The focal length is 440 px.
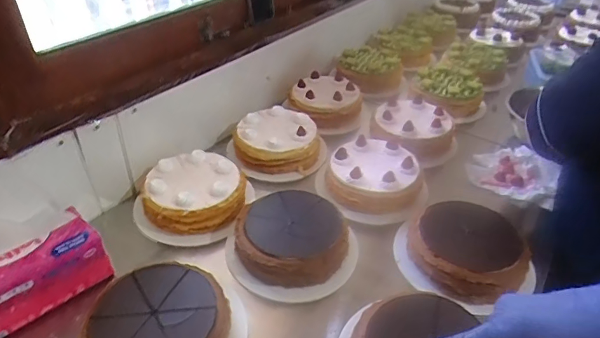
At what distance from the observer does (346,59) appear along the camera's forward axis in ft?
3.82

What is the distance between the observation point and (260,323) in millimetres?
602

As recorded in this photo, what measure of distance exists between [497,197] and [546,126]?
19.0 cm

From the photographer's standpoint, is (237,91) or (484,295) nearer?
(484,295)

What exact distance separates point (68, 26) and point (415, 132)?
59.40 inches

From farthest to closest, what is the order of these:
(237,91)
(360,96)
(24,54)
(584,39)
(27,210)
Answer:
1. (584,39)
2. (360,96)
3. (237,91)
4. (27,210)
5. (24,54)

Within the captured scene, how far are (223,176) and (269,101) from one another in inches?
12.67

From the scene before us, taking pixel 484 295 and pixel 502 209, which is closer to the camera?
pixel 484 295

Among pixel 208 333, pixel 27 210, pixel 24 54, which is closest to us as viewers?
pixel 208 333

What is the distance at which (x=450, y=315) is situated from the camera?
55.6cm

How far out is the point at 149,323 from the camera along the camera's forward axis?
53.8 centimetres

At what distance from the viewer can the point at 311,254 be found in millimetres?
640

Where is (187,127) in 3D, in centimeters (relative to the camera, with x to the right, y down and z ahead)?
(-22.4, -8.3, 87.1)

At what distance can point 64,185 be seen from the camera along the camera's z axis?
0.72 m

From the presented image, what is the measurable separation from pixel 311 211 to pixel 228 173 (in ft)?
0.57

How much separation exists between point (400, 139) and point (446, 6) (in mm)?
1025

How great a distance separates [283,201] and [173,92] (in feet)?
1.07

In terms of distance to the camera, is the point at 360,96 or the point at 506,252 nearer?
the point at 506,252

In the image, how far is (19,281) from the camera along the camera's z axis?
554 mm

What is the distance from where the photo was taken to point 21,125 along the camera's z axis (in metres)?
0.60

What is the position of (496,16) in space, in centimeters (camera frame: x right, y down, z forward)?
(73.0, -56.7, 161.7)

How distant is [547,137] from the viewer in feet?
2.30

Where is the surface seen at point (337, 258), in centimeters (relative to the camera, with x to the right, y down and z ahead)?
(5.6, 13.5, 65.2)
